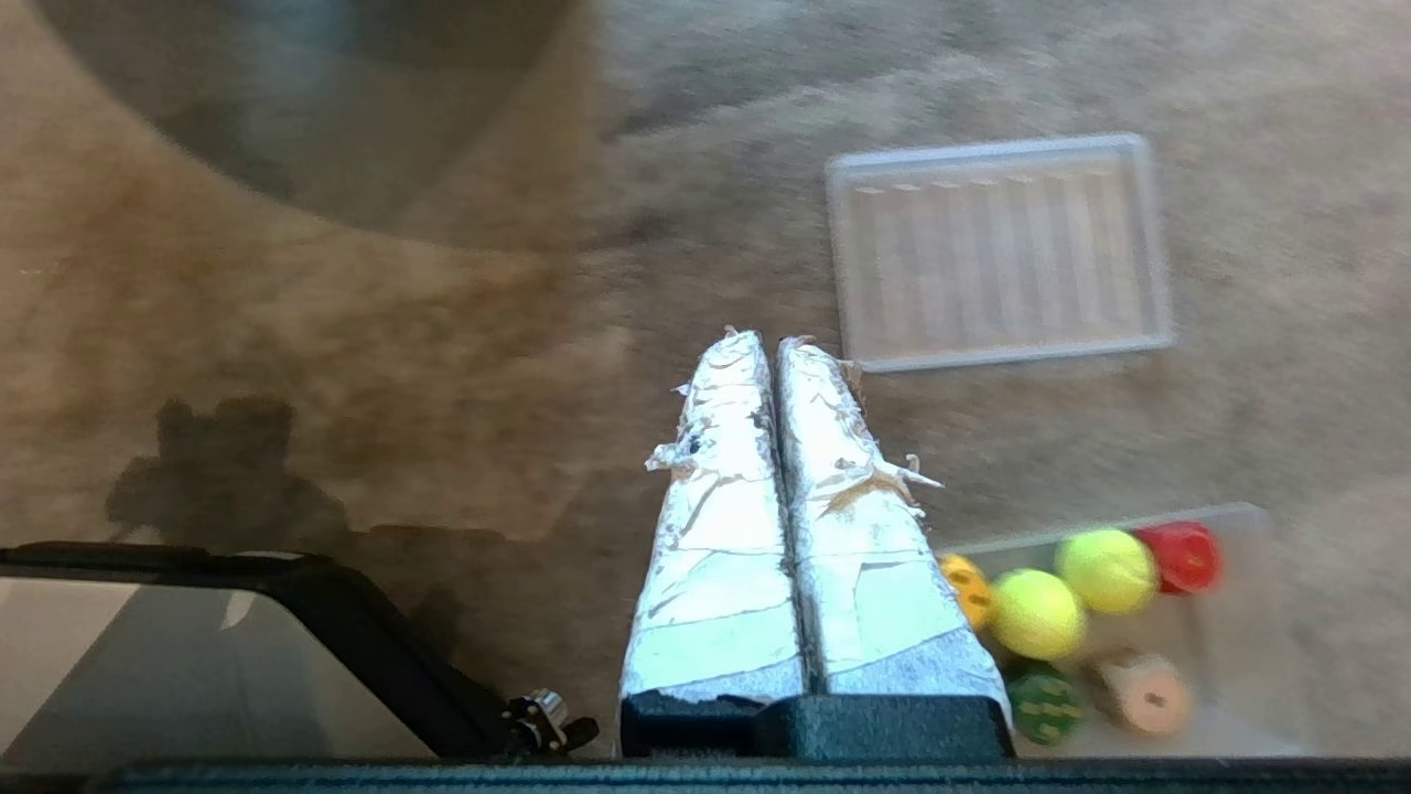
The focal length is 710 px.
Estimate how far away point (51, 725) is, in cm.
38.0
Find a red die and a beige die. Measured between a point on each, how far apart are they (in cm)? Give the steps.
Red die: pixel (1182, 556), depth ≈ 53.6 cm
Beige die: pixel (1148, 695), depth ≈ 52.8 cm
Offset in the image plane ≈ 10.8 cm
Depth offset = 53.6 − 52.8 = 0.8 cm
Straight-line distance = √(offset in the image plane² + depth offset²) = √(10.8² + 0.8²) = 10.8 cm
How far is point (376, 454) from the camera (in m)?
0.596
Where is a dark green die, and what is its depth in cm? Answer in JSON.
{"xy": [1043, 707], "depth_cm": 52.3}
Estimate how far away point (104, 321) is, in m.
0.606
